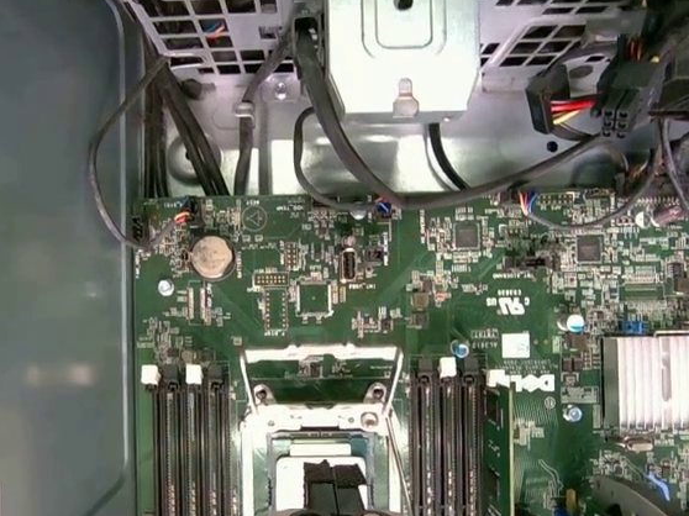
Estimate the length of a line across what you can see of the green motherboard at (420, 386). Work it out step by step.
Real size: about 21.9 cm
Edge pixels: (143, 386), (609, 386)
Size in the image = 609 - 143 = 466 px
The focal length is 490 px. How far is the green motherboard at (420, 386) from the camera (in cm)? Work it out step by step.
Distance = focal length * real size / size in the image = 490 * 21.9 / 466 = 23.0 cm
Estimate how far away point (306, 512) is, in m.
0.111
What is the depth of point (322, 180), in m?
0.251
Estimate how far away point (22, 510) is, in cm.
14.9
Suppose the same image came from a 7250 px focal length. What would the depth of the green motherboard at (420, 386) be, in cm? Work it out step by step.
Distance = focal length * real size / size in the image = 7250 * 21.9 / 466 = 340.7 cm
